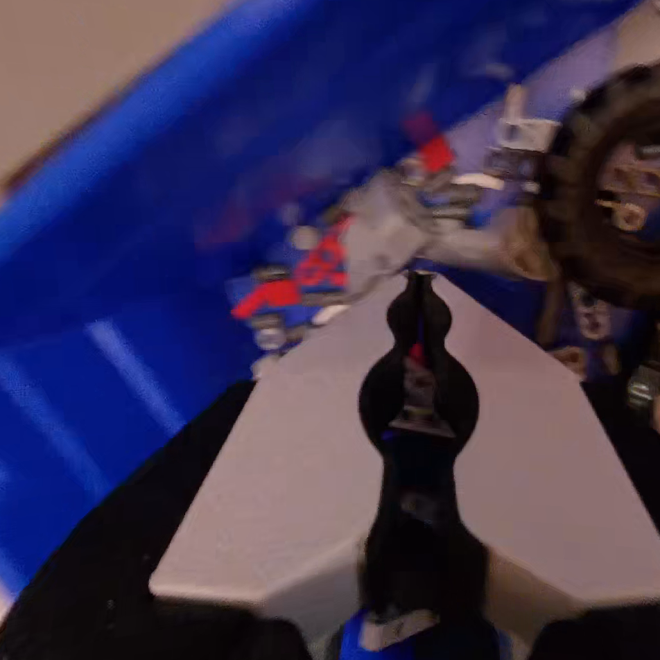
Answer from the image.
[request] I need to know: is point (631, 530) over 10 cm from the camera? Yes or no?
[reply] no
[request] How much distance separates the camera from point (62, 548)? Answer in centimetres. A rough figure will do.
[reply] 8 cm
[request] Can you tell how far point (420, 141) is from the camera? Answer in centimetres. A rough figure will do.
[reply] 15 cm
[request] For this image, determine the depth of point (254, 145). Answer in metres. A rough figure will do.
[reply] 0.10 m
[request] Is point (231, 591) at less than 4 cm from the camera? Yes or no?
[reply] no
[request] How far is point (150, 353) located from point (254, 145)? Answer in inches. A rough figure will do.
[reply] 3 in
